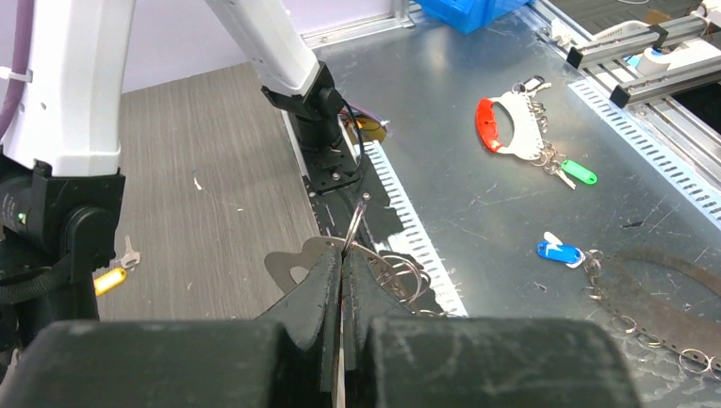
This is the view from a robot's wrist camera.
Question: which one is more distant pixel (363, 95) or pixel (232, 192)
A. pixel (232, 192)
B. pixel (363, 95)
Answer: B

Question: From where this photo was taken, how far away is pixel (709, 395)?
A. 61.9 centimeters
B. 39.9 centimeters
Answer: B

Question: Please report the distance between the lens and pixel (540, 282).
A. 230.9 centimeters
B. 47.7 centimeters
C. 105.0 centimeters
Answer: B

